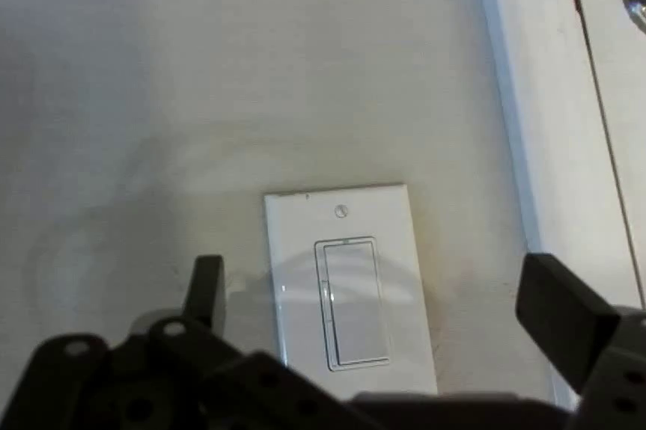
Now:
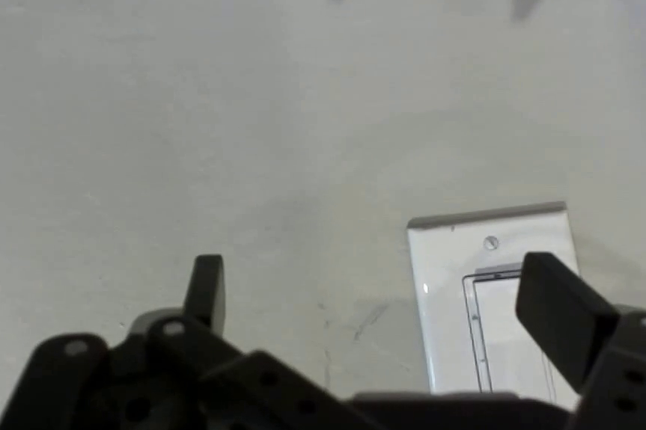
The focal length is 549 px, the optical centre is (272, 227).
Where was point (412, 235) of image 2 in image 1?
[269, 201]
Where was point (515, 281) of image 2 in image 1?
[361, 247]
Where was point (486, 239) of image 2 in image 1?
[337, 207]
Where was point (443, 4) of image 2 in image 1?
out of view
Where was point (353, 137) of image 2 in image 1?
[215, 101]
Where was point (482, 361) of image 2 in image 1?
[329, 322]
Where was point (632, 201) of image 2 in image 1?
[458, 180]
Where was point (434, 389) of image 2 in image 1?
[284, 349]
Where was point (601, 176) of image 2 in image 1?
[435, 156]
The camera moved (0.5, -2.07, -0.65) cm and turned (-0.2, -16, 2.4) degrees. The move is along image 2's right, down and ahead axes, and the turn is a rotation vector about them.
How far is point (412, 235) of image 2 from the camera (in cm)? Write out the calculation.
Match in image 1: (269, 201)
Lens distortion: small
Corrected for the turn = (269, 201) rotated by (0.2, 16, -2.4) degrees = (425, 195)
Disparity in y = 195 - 235 = -40 px
Pixels from centre = 195 - 227 = -32 px
Depth = (focal length * move down - pixels from centre * move ahead) / disparity = (549 * (-2.07) - (-32) * (-0.65)) / (-40) = (-1136.43 - 20.8) / (-40) = -1157.23 / (-40) = 28.9 cm
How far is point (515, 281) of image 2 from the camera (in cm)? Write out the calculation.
Match in image 1: (361, 247)
Lens distortion: small
Corrected for the turn = (361, 247) rotated by (0.2, 16, -2.4) degrees = (531, 239)
Disparity in y = 239 - 281 = -42 px
Pixels from centre = 239 - 227 = 12 px
Depth = (focal length * move down - pixels from centre * move ahead) / disparity = (549 * (-2.07) - 12 * (-0.65)) / (-42) = (-1136.43 - (-7.8)) / (-42) = -1128.63 / (-42) = 26.9 cm
